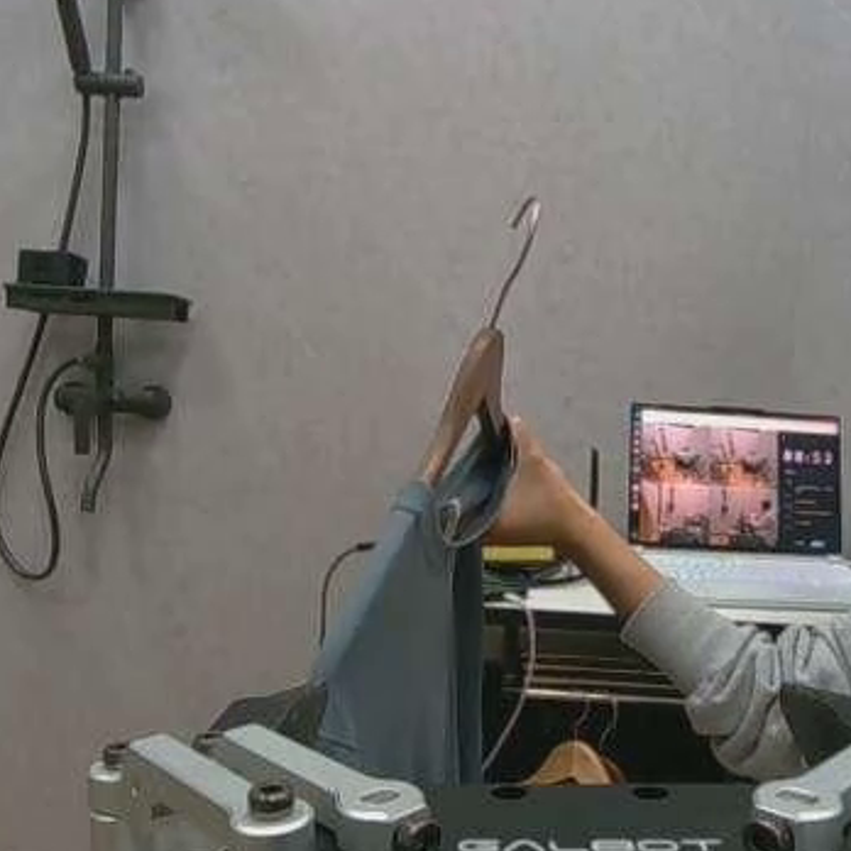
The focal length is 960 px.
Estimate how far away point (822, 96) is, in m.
1.650
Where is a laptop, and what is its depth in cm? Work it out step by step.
Position in the image: (734, 487)
Edge pixels: (629, 503), (839, 509)
Apparent span = √((839 − 629)² + (509 − 503)²) = 210 px
Actual span ≈ 34.3 cm
Depth = focal length × actual span / apparent span = 960 × 34.3 / 210 = 156.8 cm
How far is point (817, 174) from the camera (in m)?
1.664
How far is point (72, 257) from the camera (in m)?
1.583
